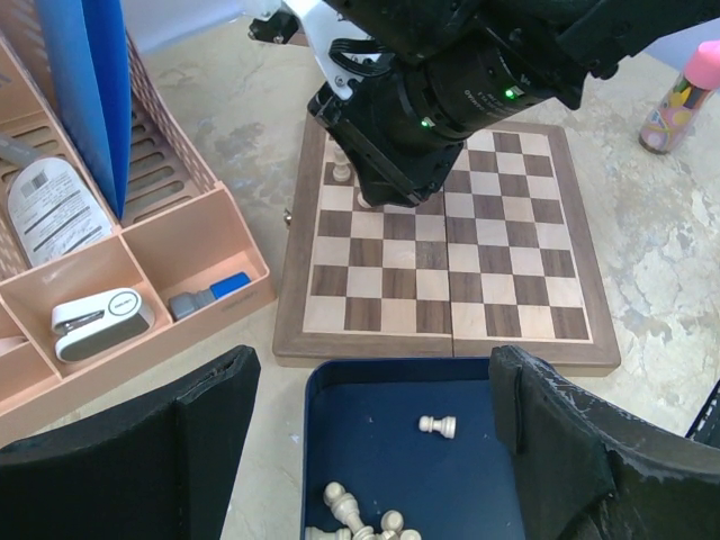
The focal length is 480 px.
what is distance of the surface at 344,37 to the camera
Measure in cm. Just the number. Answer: 29.0
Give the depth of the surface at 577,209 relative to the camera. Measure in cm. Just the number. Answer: 46.8
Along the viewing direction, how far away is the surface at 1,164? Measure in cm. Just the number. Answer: 50.7
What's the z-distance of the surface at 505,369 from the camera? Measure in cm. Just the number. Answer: 13.1
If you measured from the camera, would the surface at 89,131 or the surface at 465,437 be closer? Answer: surface at 465,437
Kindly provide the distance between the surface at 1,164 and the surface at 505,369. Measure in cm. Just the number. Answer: 55.7
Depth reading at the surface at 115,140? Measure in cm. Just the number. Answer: 40.8
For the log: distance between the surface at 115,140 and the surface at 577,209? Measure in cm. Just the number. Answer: 42.1
